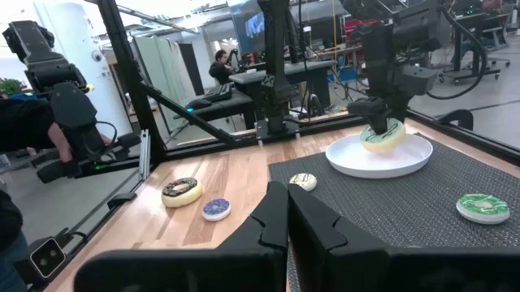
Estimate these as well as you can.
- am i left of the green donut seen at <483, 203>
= yes
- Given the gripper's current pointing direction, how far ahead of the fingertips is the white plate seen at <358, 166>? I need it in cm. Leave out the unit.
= 36.4
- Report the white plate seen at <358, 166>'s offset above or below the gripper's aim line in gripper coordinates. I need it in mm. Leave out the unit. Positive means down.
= 155
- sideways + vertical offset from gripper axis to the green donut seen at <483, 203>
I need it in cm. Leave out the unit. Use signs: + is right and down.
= 26.0, 12.3
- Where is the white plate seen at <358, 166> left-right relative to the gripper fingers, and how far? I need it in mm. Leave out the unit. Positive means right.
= 170
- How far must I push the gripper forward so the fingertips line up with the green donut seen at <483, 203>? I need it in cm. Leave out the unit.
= 18.3
